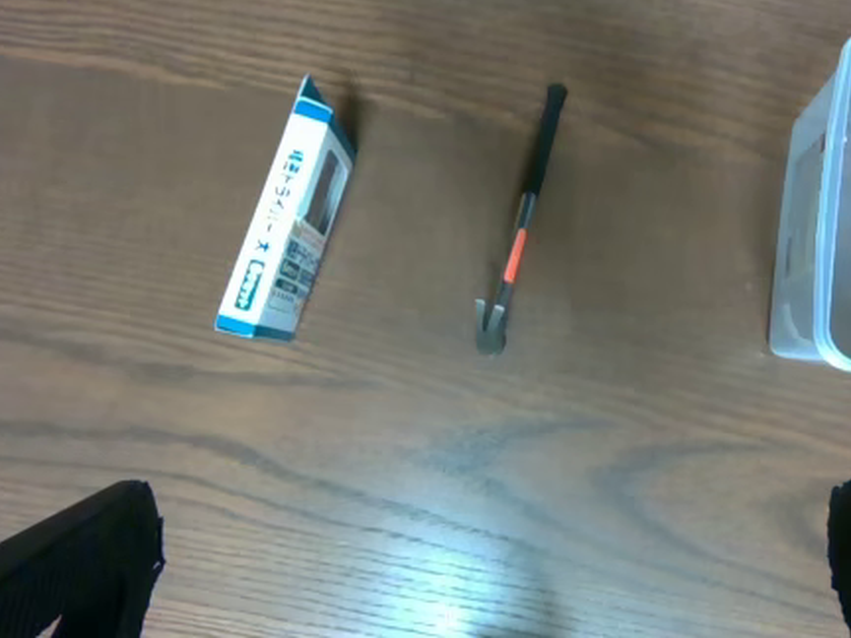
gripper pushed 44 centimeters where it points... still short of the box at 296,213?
no
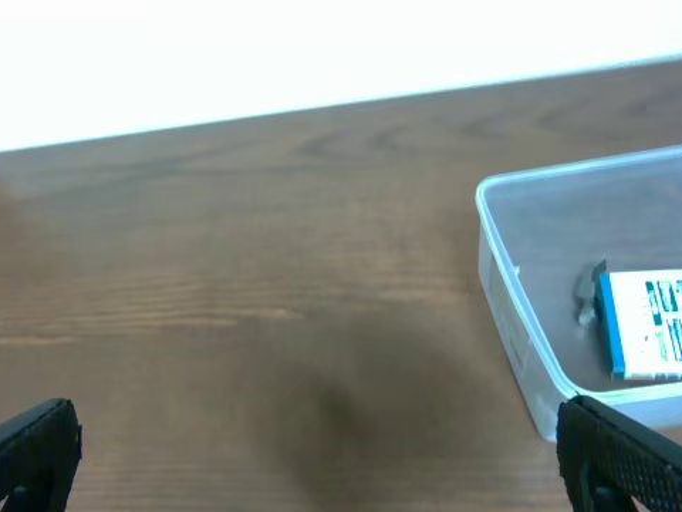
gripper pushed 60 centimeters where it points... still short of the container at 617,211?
no
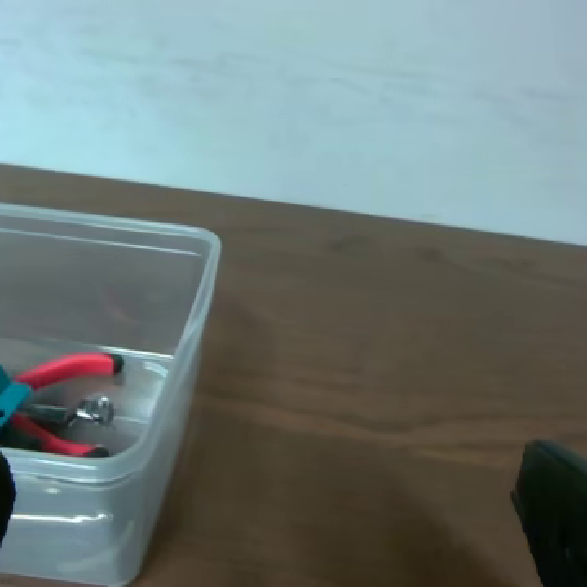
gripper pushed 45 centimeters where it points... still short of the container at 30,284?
no
